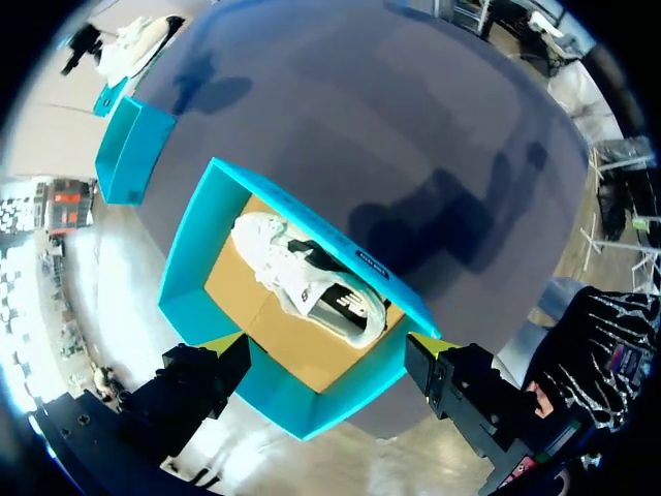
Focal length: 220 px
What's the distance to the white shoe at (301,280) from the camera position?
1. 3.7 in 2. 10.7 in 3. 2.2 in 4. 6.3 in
2
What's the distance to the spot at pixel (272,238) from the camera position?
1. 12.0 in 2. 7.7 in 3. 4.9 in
1
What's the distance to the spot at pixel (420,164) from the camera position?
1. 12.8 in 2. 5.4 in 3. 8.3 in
1
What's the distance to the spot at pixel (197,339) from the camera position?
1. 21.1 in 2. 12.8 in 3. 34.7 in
2
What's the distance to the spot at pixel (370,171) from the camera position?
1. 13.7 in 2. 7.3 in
1
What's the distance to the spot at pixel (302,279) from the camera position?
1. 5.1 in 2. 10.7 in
2
